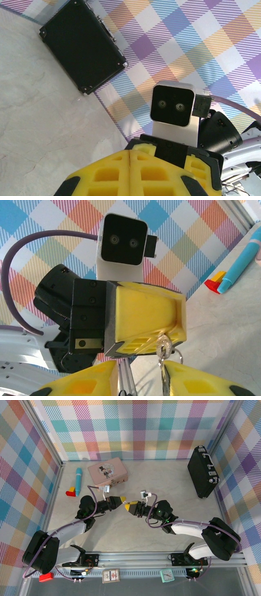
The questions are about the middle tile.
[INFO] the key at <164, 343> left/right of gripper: Right
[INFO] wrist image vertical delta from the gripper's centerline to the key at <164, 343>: 1 cm up
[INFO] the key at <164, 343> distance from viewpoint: 10 cm
